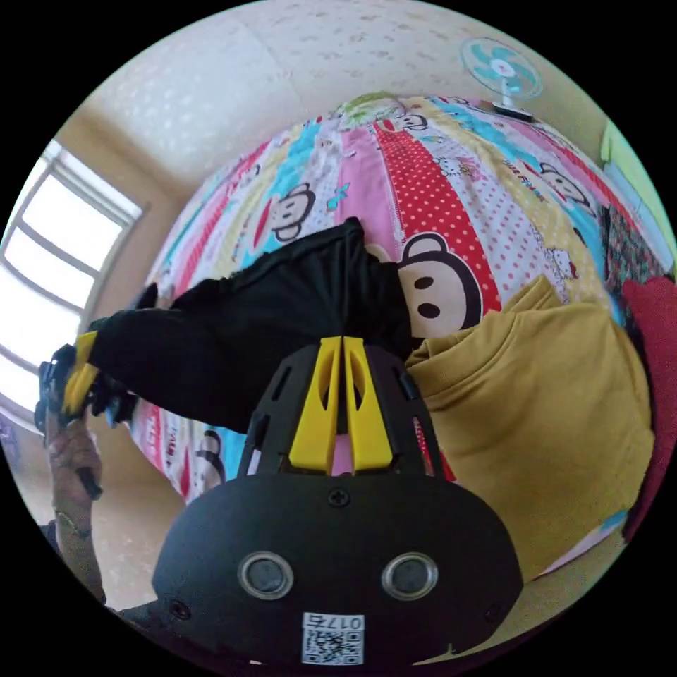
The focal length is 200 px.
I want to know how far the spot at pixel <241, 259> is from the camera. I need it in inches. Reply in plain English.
The depth of the spot at pixel <241, 259> is 14.2 in.

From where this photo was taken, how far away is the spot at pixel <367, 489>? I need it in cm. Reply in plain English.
From where the picture was taken, the spot at pixel <367, 489> is about 4.5 cm away.

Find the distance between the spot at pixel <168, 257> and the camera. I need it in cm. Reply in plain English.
From the lens, the spot at pixel <168, 257> is about 62.8 cm away.

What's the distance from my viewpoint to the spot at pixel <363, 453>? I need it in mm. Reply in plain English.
Measured from the camera, the spot at pixel <363, 453> is 61 mm away.

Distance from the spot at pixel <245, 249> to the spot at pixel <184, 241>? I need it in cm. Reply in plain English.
The actual distance between the spot at pixel <184, 241> and the spot at pixel <245, 249> is close to 53.5 cm.

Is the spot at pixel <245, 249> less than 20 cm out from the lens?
no

